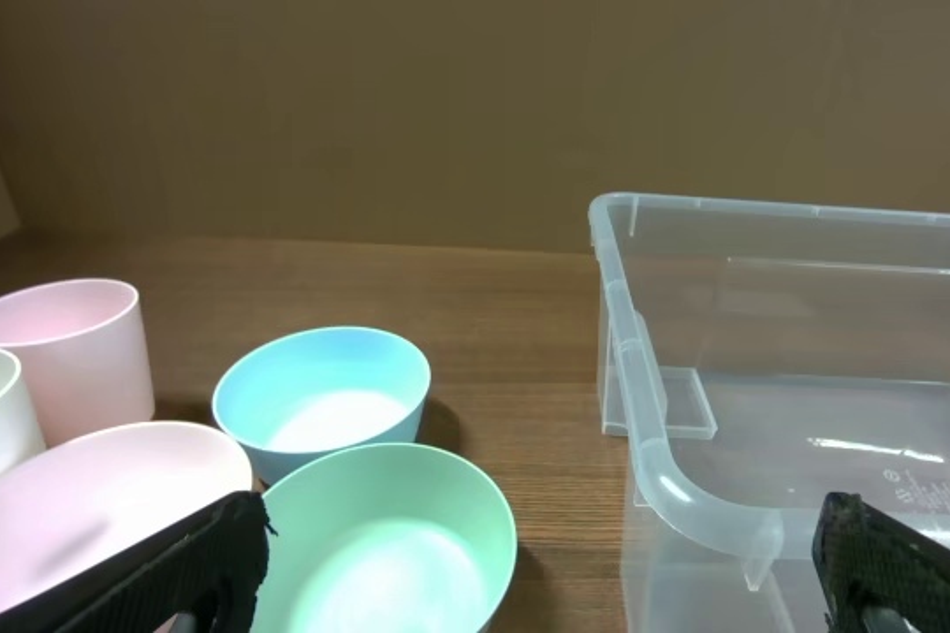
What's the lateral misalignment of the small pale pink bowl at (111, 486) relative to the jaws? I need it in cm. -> left: 22.0
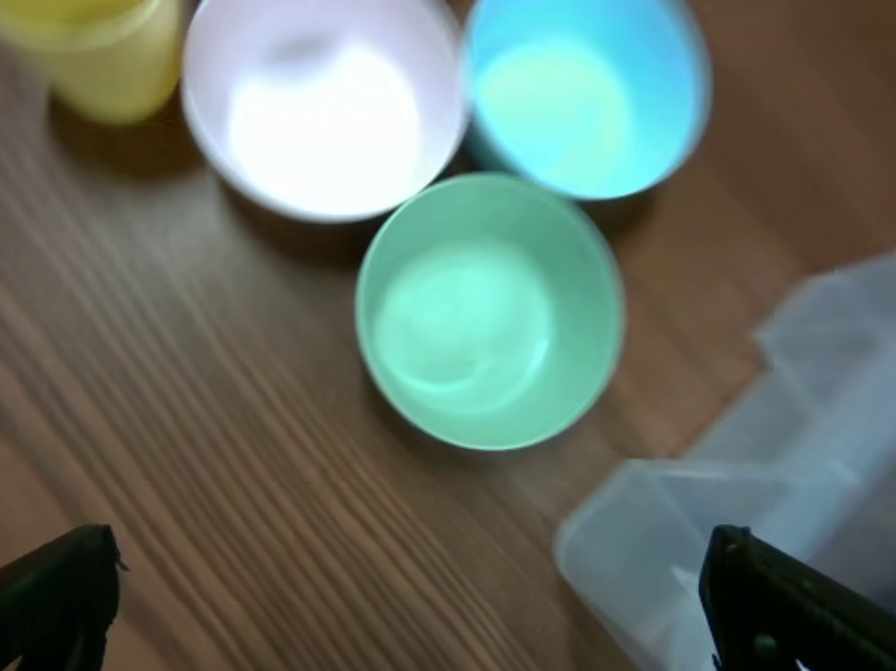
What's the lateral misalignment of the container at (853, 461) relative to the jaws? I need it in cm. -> right: 14.0
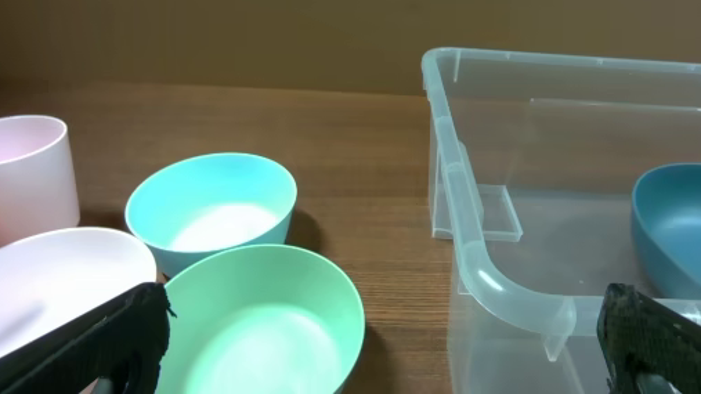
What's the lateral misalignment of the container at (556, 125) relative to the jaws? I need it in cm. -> right: 15.0
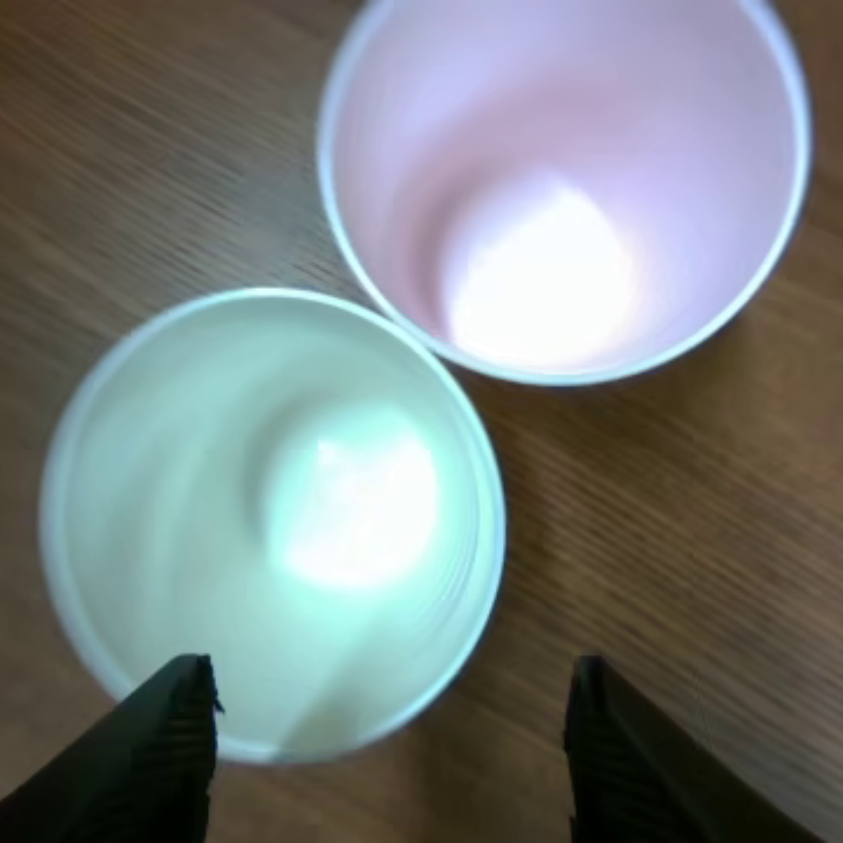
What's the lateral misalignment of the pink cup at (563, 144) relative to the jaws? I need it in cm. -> right: 4.3
